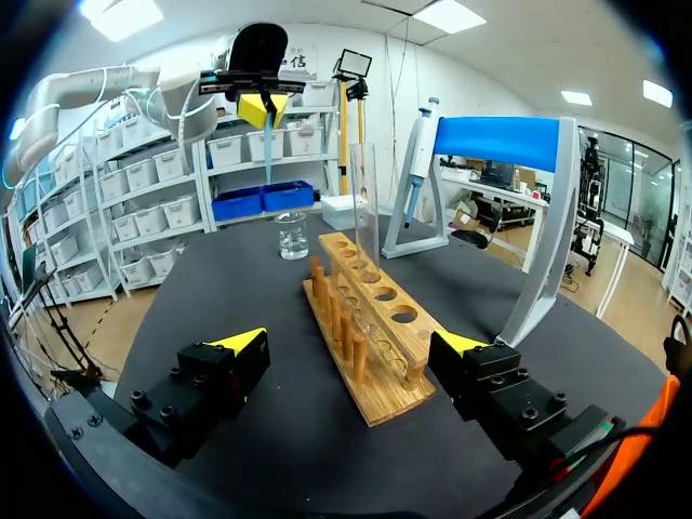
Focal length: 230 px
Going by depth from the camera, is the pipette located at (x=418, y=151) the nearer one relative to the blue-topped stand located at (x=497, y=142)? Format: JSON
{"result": false}
